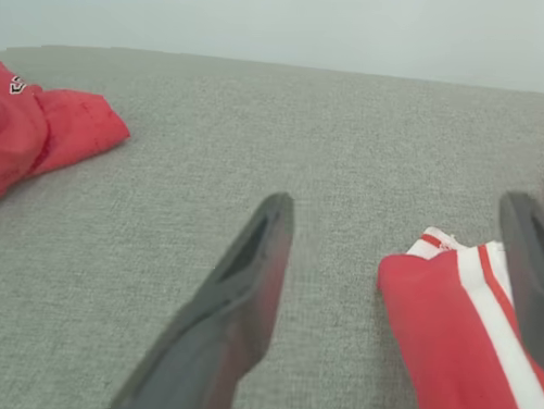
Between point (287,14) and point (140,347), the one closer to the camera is point (140,347).
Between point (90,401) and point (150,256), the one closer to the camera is point (90,401).
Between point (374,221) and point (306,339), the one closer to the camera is point (306,339).
